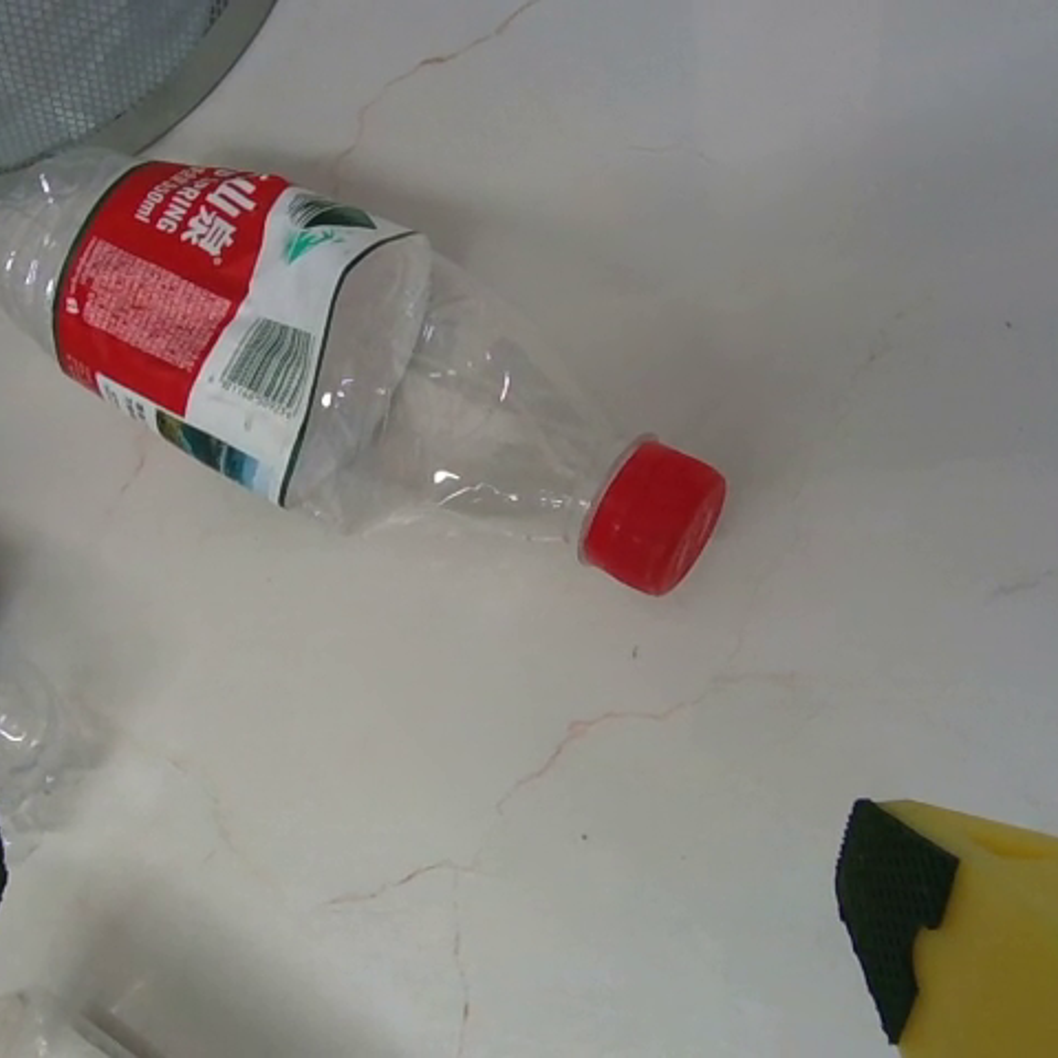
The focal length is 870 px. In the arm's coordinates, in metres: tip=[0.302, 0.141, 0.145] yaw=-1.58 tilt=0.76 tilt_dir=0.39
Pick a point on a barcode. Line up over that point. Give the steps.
Barcode: at (276, 364)
Where the gripper would land: (600, 778)
Gap right in the picture ≈ -0.073 m
Gap up in the picture ≈ 0.102 m
Picture right, in the arm's axes = (cos(yaw), sin(yaw)) = (cos(-1.58), sin(-1.58)) = (-0.009, -1.000)
Picture up, in the arm's axes = (-sin(yaw), cos(yaw)) = (1.000, -0.009)
Move = gap right × picture right + gap up × picture up = -0.073 × (-0.009, -1.000) + 0.102 × (1.000, -0.009) = (0.103, 0.072) m
New position = tip + move = (0.302, 0.141) + (0.103, 0.072) = (0.405, 0.213) m
Length of the move = √(0.103² + 0.072²) = 0.126 m
Lined up before the move (within 0.02 m)? 0.126 ≥ 0.02, so no
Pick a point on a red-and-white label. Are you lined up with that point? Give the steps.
Red-and-white label: at (236, 309)
Where the gripper would land: (600, 778)
Gap right in the picture ≈ -0.085 m
Gap up in the picture ≈ 0.120 m
Picture right, in the arm's axes = (cos(yaw), sin(yaw)) = (cos(-1.58), sin(-1.58)) = (-0.009, -1.000)
Picture up, in the arm's axes = (-sin(yaw), cos(yaw)) = (1.000, -0.009)
Move = gap right × picture right + gap up × picture up = -0.085 × (-0.009, -1.000) + 0.120 × (1.000, -0.009) = (0.121, 0.084) m
New position = tip + move = (0.302, 0.141) + (0.121, 0.084) = (0.423, 0.225) m
Length of the move = √(0.121² + 0.084²) = 0.147 m
Lined up (within 0.02 m)? 0.147 ≥ 0.02, so no
